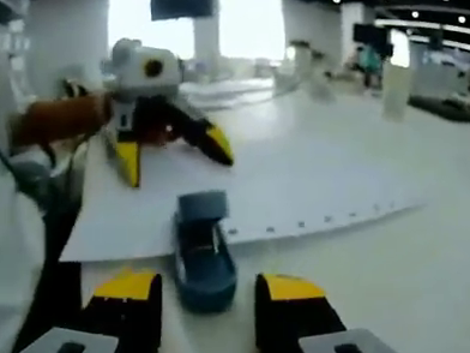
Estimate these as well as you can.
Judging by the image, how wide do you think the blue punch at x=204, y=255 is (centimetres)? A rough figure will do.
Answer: The physical width of the blue punch at x=204, y=255 comes out to 3 cm.
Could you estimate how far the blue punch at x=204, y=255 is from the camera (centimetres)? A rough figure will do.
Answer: The blue punch at x=204, y=255 has a depth from the camera of 12 cm.
